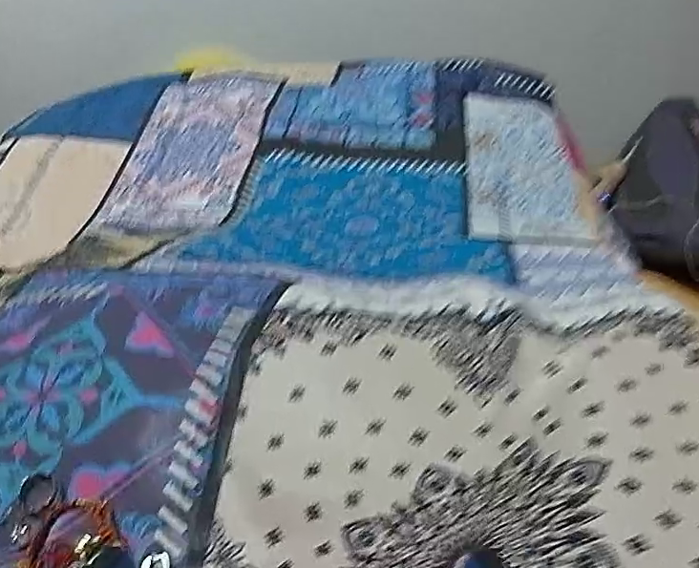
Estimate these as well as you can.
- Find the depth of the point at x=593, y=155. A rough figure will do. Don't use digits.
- Fifty-eight inches.
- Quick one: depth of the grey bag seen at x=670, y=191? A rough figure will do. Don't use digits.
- Forty-seven inches.
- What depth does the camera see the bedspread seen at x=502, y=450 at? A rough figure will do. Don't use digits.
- Nine inches.
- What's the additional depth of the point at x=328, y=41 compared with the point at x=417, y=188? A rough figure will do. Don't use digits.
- Thirty-one inches.
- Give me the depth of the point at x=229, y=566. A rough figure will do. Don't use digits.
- Eight inches.
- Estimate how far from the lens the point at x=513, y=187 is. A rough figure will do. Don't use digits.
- Twenty-three inches.
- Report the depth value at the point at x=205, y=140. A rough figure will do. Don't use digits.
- Twenty-seven inches.
